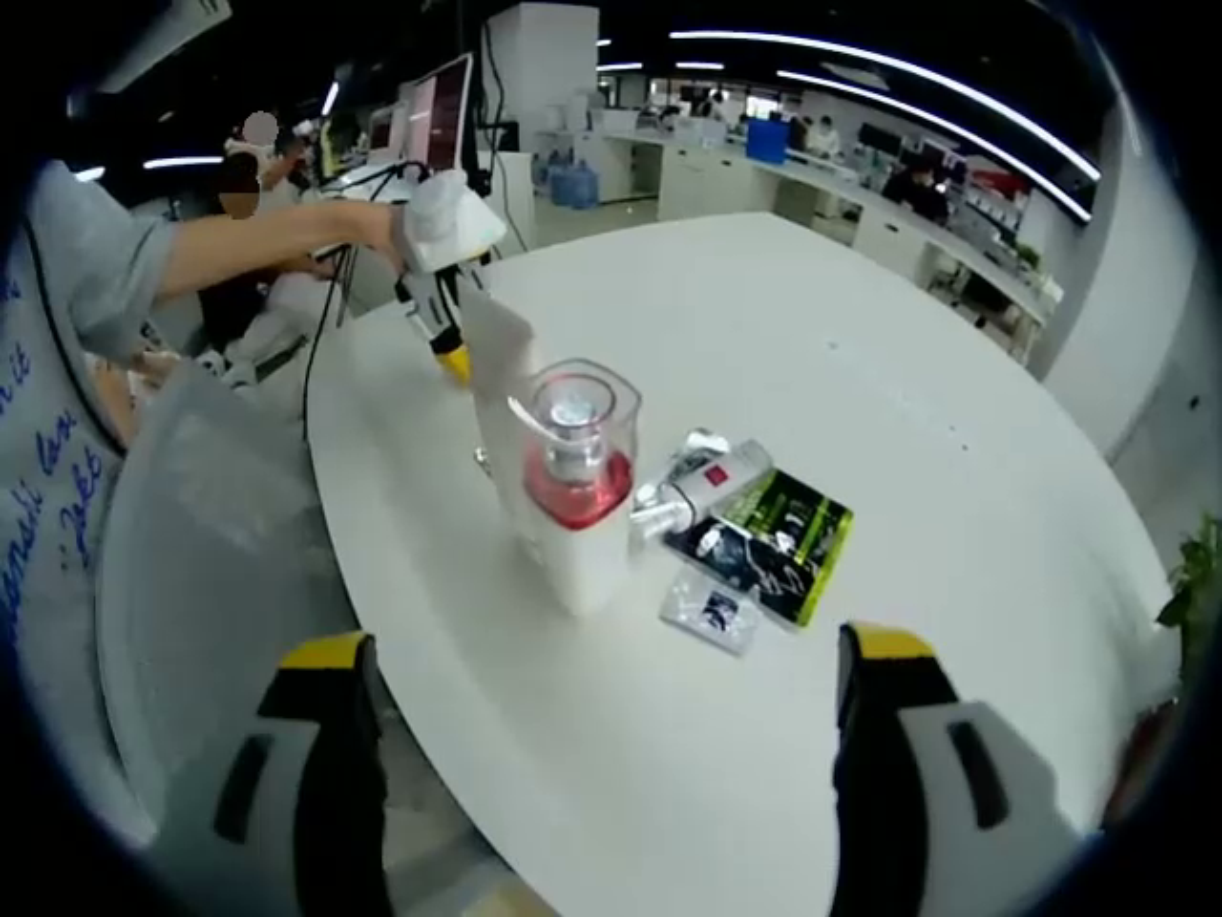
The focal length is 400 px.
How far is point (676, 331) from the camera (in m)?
0.457
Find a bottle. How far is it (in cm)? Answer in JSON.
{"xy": [579, 409], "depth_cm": 12.9}
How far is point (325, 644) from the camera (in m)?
0.084
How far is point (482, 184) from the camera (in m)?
0.620
